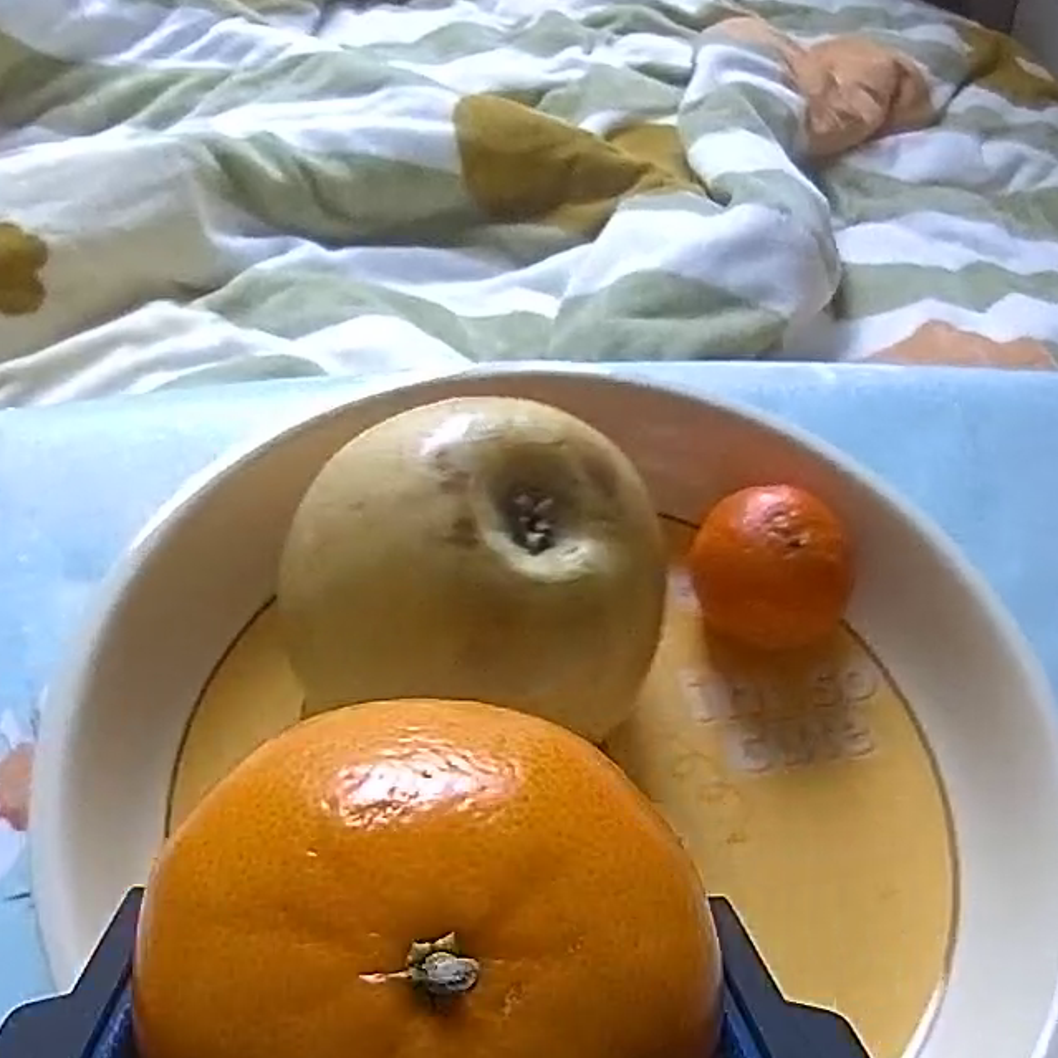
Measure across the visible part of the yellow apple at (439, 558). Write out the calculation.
Actual size: about 6.7 cm
Endpoints: (282, 543), (666, 580)
Apparent size = sqrt((666 - 282)^2 + (580 - 543)^2) = 386 px
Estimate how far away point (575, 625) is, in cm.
16.4
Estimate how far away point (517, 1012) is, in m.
0.075
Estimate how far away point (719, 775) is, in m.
0.206
